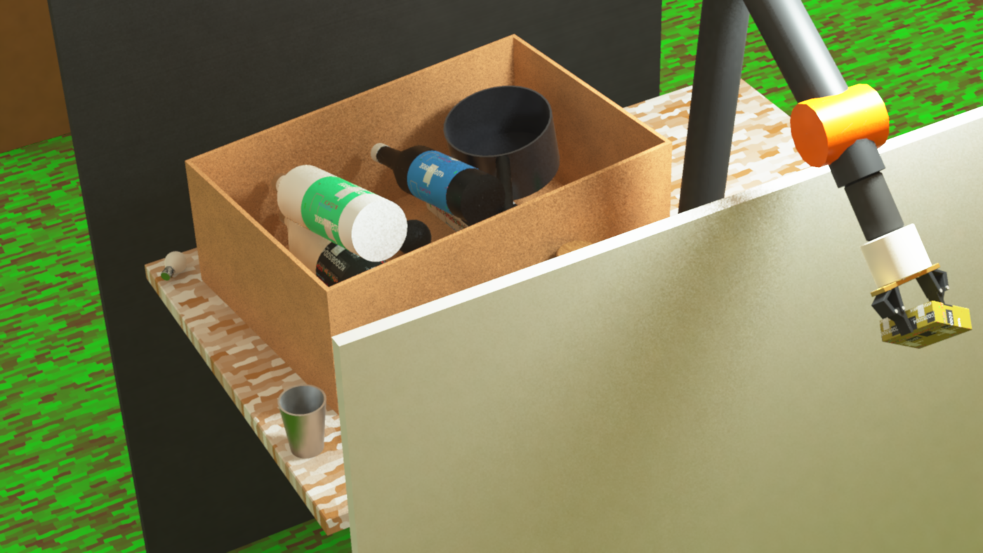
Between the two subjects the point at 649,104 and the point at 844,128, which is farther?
the point at 649,104

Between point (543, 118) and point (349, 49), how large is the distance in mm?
442

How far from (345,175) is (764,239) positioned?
32.03 inches

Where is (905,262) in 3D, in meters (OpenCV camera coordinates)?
(0.498, -0.017, 2.457)

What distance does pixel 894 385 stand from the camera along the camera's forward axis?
9.731 ft

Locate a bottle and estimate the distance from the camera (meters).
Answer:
(341, 212), 2.852 meters

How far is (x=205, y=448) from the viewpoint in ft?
12.445

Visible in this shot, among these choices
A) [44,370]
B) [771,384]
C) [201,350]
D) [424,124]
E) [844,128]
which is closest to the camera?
[844,128]

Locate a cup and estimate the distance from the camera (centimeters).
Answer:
(304, 419), 276.1 centimeters

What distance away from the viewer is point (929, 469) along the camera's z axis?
3.124 metres

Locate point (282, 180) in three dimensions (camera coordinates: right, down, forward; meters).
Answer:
(-0.307, -0.142, 3.006)

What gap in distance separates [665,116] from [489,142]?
382 millimetres

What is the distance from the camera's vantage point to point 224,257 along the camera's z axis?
9.948 ft

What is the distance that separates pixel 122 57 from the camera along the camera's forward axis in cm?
326.5

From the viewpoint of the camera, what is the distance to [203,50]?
10.933 ft

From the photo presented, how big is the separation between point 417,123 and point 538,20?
49.4 cm

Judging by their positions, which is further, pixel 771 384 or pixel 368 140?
pixel 368 140

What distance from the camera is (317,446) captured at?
9.213 ft

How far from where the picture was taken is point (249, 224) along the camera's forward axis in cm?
289.9
